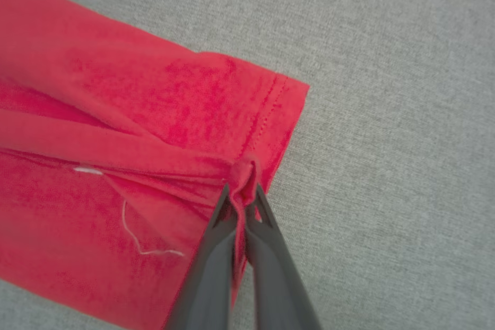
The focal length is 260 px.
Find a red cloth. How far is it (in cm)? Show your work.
Position in the image: (78, 131)
Edges: (10, 281), (107, 18)
Size in the image = sqrt((107 - 10)**2 + (281 - 18)**2) = 280 px
Actual size ~ 13.6 cm
Depth = focal length * actual size / size in the image = 260 * 13.6 / 280 = 12.6 cm
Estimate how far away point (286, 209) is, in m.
0.126
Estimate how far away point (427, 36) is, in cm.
13.8
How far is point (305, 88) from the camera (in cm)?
12.9
